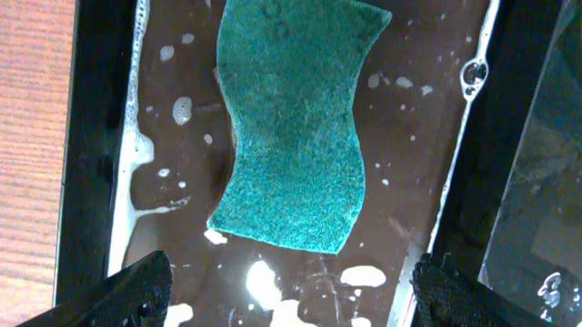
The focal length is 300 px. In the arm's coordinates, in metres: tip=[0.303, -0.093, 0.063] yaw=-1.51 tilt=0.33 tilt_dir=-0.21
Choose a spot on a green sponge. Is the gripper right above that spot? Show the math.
Green sponge: pixel (296, 44)
Spot straight below the gripper: (280, 208)
Error right in the picture ~ 0.007 m
Error up in the picture ~ 0.085 m
Picture right, in the arm's axes = (cos(yaw), sin(yaw)) = (cos(-1.51), sin(-1.51)) = (0.061, -0.998)
Picture up, in the arm's axes = (-sin(yaw), cos(yaw)) = (0.998, 0.061)
Move = error right * picture right + error up * picture up = 0.007 * (0.061, -0.998) + 0.085 * (0.998, 0.061) = (0.085, -0.002) m
Target = tip + move = (0.303, -0.093) + (0.085, -0.002) = (0.388, -0.095) m
Distance to move = sqrt(0.085**2 + (-0.002)**2) = 0.085 m
Lined up (within 0.02 m)? 0.085 >= 0.02, so no
